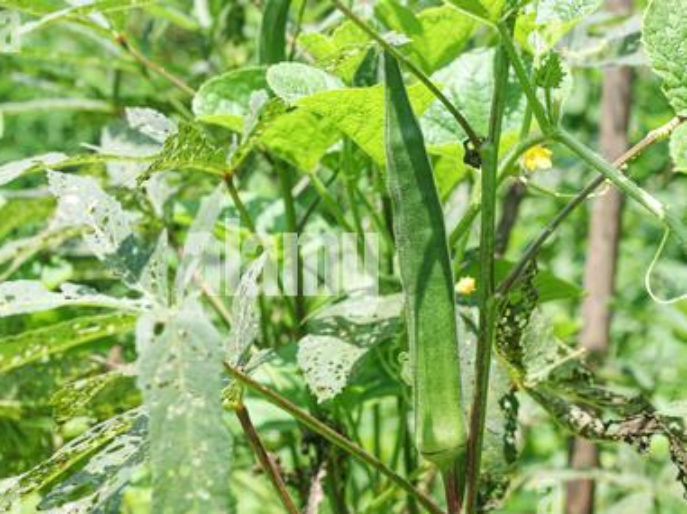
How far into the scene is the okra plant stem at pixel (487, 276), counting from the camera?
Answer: The depth is 70.8 cm.
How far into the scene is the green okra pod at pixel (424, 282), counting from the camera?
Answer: The depth is 71.5 cm.
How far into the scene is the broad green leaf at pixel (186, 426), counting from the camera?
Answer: The depth is 59.5 cm.
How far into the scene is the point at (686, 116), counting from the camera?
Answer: The depth is 72.1 cm.
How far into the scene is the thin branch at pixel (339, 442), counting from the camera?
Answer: The depth is 74.0 cm.
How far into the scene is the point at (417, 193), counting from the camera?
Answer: The depth is 72.2 cm.
